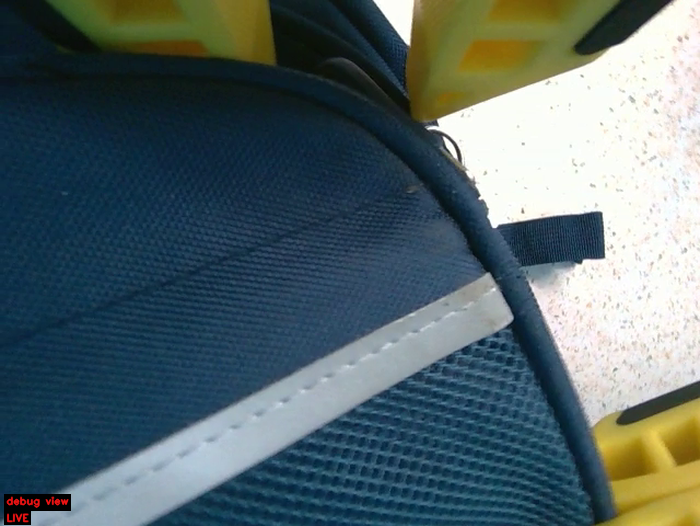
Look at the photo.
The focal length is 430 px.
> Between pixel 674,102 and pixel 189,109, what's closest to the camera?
pixel 189,109
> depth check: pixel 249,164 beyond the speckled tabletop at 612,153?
no
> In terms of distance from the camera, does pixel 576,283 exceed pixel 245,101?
yes
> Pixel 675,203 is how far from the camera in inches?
11in
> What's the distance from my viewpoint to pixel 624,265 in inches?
11in
